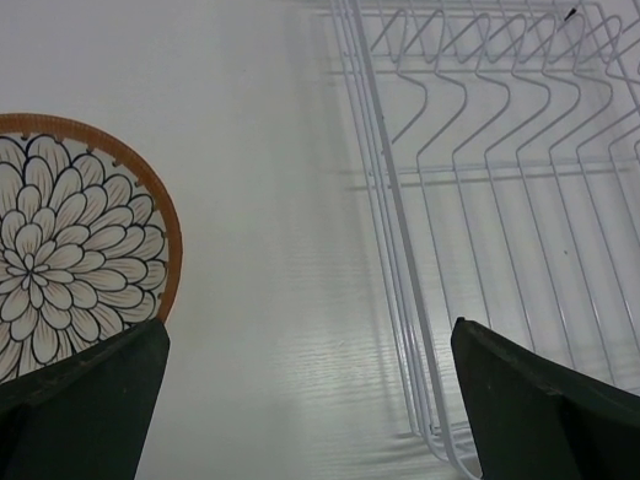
Suppose I mirror this picture across its horizontal axis. Would the dish rack at x=530, y=133 then appear on the left or right?
Answer:
right
To centre the dish rack at x=530, y=133 in a zoomed-in view, which direction should the view window pan, right or left?
Answer:
right
